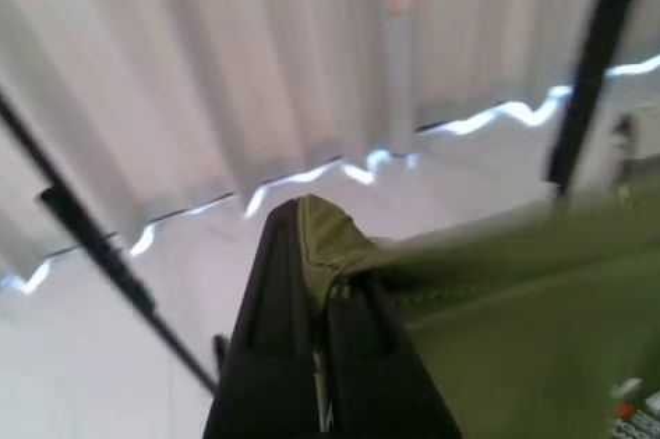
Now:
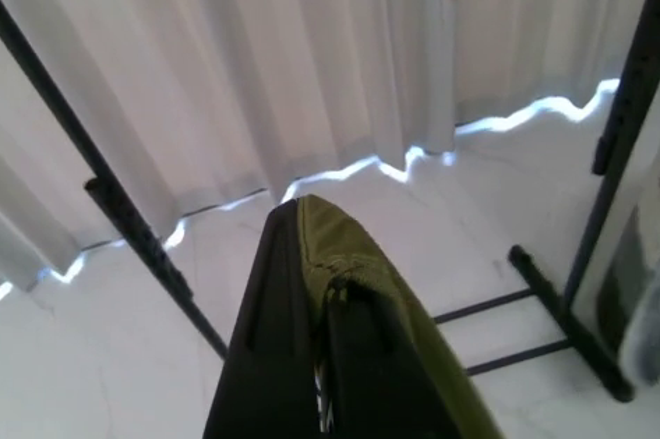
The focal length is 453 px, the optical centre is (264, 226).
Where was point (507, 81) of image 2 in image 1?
[466, 86]
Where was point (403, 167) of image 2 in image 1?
[367, 170]
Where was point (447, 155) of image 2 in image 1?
[410, 157]
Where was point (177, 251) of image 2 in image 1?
[143, 259]
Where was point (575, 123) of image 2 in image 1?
[529, 127]
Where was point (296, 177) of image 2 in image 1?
[264, 181]
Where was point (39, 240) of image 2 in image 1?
[0, 248]
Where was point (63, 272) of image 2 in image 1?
[26, 280]
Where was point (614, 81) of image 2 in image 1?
[566, 87]
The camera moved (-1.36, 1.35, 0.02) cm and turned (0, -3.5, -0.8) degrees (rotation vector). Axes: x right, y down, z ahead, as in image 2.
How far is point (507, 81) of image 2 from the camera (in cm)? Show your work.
Same point in image 1: (466, 86)
Lens distortion: small
Corrected for the turn = (466, 86) rotated by (0, 3.5, 0.8) degrees = (502, 85)
Shift in x = 502 - 507 = -5 px, too small to triangulate
Depth by eye: about 136.5 cm
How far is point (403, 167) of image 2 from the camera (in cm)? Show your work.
Same point in image 1: (367, 170)
Lens distortion: small
Corrected for the turn = (367, 170) rotated by (0, 3.5, 0.8) degrees = (397, 171)
Shift in x = 397 - 403 = -6 px, too small to triangulate
Depth by eye: about 144.3 cm
